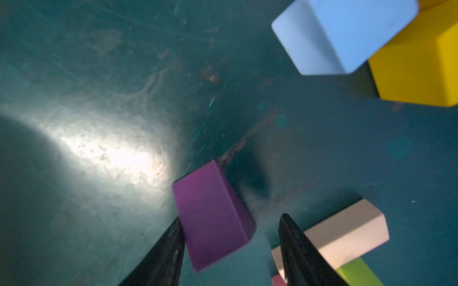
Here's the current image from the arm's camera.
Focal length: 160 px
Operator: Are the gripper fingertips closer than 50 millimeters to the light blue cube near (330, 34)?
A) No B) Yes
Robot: A) No
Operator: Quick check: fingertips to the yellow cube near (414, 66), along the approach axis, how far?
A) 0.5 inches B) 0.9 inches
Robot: A) 0.5 inches
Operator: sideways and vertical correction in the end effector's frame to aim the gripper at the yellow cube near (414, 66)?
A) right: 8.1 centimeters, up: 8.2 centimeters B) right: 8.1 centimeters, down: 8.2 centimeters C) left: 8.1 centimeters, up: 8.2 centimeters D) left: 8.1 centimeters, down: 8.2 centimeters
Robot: A) right: 8.1 centimeters, up: 8.2 centimeters
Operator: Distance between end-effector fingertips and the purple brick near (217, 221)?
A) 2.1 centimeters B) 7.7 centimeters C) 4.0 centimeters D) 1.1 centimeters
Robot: A) 2.1 centimeters
